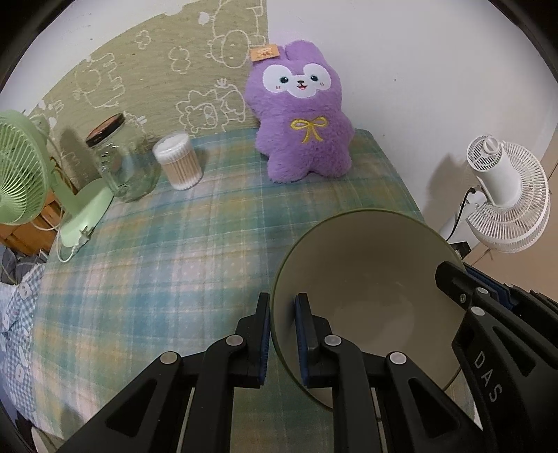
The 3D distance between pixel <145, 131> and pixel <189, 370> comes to 17.0 inches.
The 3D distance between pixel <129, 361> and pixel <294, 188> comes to 11.6 inches.
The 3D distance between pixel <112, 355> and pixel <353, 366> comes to 10.3 inches.
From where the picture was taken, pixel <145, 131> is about 12.4 inches away.
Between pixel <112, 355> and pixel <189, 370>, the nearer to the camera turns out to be pixel <189, 370>.
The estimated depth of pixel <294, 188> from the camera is 10.8 inches.
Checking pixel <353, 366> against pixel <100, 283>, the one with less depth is pixel <353, 366>.
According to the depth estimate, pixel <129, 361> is 6.4 inches from the camera.
